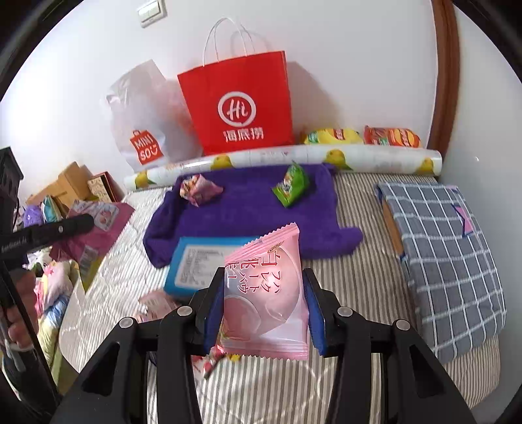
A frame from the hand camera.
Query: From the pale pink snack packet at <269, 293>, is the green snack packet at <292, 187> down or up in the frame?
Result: Up.
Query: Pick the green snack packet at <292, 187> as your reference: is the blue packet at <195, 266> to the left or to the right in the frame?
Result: Left.
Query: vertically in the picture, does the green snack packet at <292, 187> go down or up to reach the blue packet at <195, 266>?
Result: Down.
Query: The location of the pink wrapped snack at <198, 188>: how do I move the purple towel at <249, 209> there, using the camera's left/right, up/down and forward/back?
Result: 102 mm to the left, 42 mm up, 1 mm forward.
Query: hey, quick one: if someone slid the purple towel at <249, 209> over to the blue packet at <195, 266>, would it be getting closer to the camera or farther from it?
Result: Closer.
